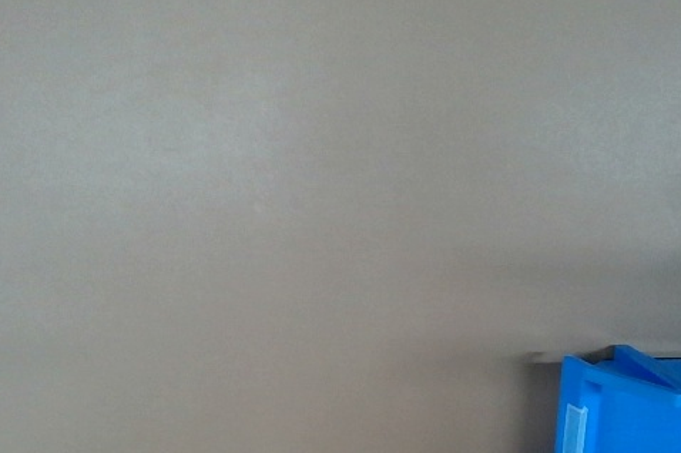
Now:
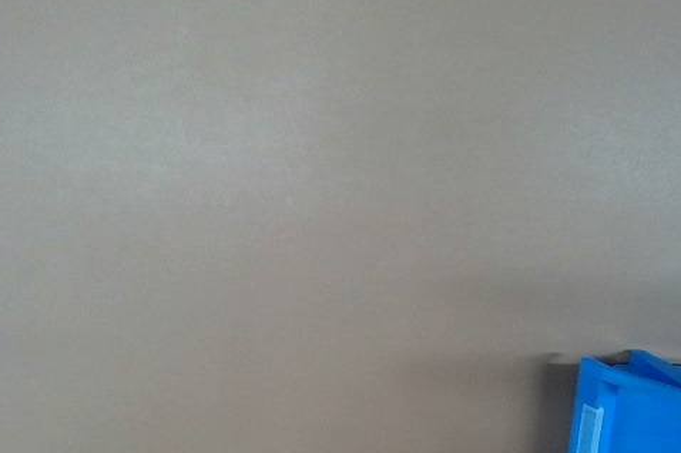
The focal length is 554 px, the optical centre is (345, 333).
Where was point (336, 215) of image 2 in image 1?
[307, 221]
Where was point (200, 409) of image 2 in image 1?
[179, 424]
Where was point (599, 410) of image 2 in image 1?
[583, 410]
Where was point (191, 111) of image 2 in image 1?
[152, 121]
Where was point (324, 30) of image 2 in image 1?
[283, 32]
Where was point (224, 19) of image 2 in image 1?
[180, 25]
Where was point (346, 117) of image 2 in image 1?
[312, 120]
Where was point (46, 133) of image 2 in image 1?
[6, 150]
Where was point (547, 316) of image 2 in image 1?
[528, 315]
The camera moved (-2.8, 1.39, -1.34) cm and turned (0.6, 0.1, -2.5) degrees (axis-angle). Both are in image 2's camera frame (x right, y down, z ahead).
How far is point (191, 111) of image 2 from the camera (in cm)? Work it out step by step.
In image 1: (152, 121)
Lens distortion: small
Without the rotation = (152, 121) rotated by (-0.6, -0.1, 2.5) degrees = (161, 119)
Parallax in x = 161 - 191 = -30 px
Pixels from centre = 161 - 345 = -184 px
Depth = (focal length * move right - pixels from centre * move ahead) / parallax = (554 * (-2.8) - (-184) * (-1.34)) / (-30) = (-1551.2 - 246.56) / (-30) = -1797.76 / (-30) = 59.9 cm
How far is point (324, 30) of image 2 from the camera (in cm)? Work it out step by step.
In image 1: (283, 32)
Lens distortion: small
Without the rotation = (283, 32) rotated by (-0.6, -0.1, 2.5) degrees = (295, 37)
Parallax in x = 295 - 324 = -29 px
Pixels from centre = 295 - 345 = -50 px
Depth = (focal length * move right - pixels from centre * move ahead) / parallax = (554 * (-2.8) - (-50) * (-1.34)) / (-29) = (-1551.2 - 67) / (-29) = -1618.2 / (-29) = 55.8 cm
